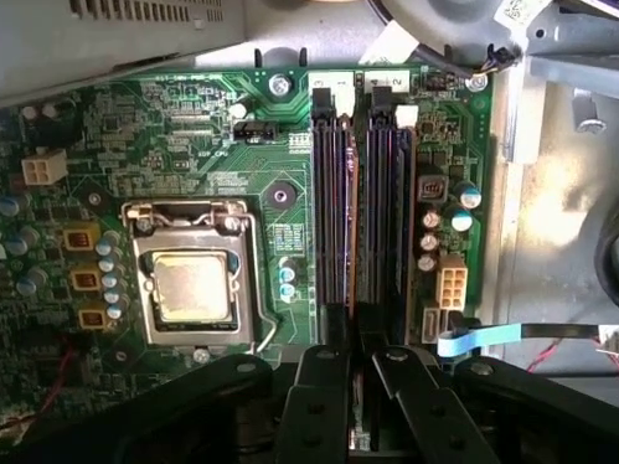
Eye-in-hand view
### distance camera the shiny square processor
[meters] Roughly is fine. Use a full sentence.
The shiny square processor lies at roughly 0.20 m from the camera.

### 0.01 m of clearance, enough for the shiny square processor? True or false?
False.

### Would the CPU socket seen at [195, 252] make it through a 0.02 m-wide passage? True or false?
False.

